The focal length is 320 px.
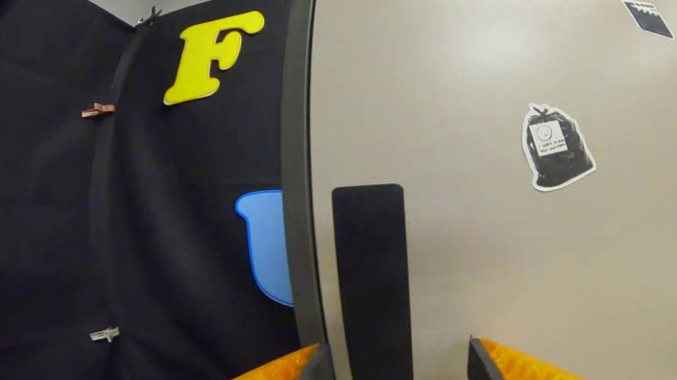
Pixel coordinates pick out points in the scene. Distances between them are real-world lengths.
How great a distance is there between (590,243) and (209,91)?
0.813m

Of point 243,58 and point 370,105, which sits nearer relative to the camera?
point 370,105

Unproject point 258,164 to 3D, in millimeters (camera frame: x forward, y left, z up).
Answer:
(691, 184, 66)

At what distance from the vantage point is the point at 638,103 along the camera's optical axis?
142 millimetres

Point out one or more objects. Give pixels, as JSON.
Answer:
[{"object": "vertical handle", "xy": [374, 304]}]

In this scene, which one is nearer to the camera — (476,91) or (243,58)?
(476,91)

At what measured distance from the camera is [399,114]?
0.170 m

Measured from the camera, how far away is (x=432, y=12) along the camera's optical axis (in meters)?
0.173

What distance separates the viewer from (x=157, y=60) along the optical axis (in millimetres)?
729

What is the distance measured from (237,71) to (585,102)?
0.752 metres

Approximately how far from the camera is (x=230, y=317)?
645mm

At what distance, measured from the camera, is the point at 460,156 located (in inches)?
6.40

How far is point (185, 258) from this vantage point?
649 mm

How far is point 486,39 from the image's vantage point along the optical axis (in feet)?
0.544

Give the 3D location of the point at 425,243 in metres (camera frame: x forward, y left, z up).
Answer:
(0.162, -0.047, -0.033)

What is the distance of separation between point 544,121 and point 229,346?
30.89 inches

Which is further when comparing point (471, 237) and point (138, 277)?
point (138, 277)

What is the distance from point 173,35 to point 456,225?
3.300 feet
